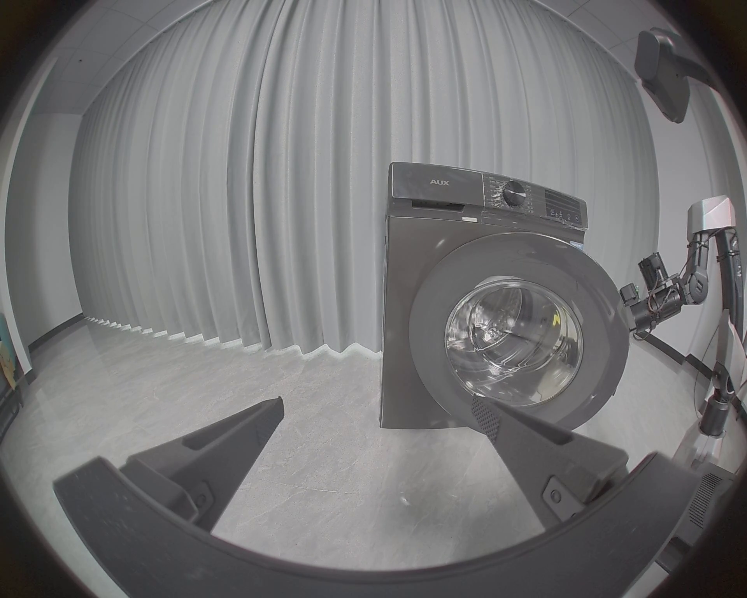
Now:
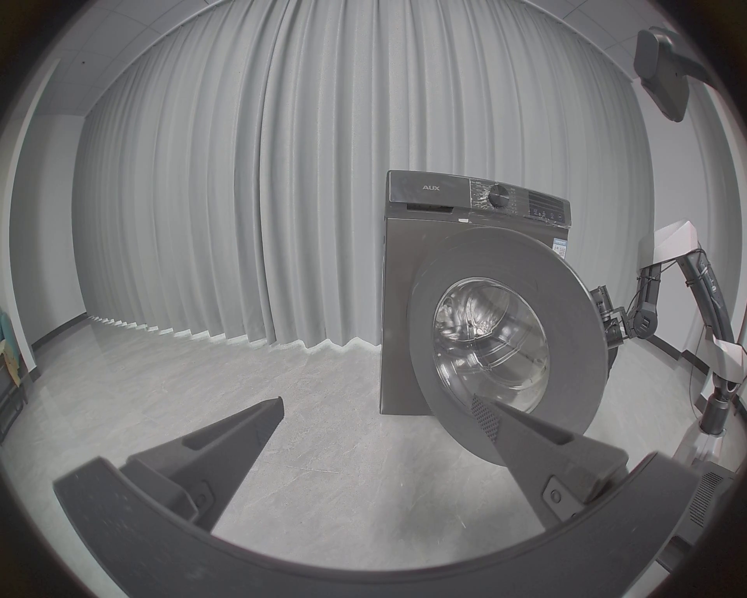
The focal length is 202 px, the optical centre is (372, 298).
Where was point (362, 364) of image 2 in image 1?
[361, 372]
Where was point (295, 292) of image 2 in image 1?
[291, 295]
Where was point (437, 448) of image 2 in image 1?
[440, 465]
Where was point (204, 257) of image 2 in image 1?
[196, 258]
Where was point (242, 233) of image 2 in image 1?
[236, 232]
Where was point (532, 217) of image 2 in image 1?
[549, 218]
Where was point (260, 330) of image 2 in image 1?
[254, 334]
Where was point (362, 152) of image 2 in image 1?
[362, 147]
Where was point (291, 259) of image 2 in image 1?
[287, 261]
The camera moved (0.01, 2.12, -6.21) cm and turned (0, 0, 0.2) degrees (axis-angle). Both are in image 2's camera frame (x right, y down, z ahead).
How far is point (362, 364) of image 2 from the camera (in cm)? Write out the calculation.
Match in image 1: (361, 372)
Lens distortion: small
Without the rotation = (361, 372) rotated by (0, 0, -0.2) degrees = (361, 372)
Parallax in y = 372 - 364 = 8 px, too small to triangulate
Depth by eye ≈ 106.2 cm
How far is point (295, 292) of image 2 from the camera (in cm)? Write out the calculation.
Match in image 1: (291, 295)
Lens distortion: small
Without the rotation = (291, 295) rotated by (0, 0, -0.2) degrees = (291, 295)
Parallax in x = 291 - 295 = -4 px, too small to triangulate
Depth by eye ≈ 110.6 cm
